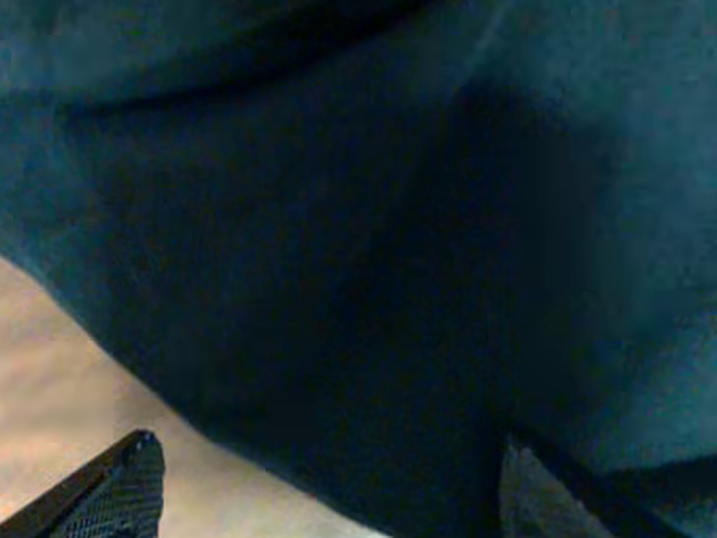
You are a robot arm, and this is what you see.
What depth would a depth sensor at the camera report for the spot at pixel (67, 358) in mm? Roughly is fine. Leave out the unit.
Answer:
109
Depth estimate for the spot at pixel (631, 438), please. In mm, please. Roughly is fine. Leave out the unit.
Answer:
92
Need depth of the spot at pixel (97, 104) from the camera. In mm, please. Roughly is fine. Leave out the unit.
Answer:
105
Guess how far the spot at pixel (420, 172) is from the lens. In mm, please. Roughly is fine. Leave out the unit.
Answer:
95
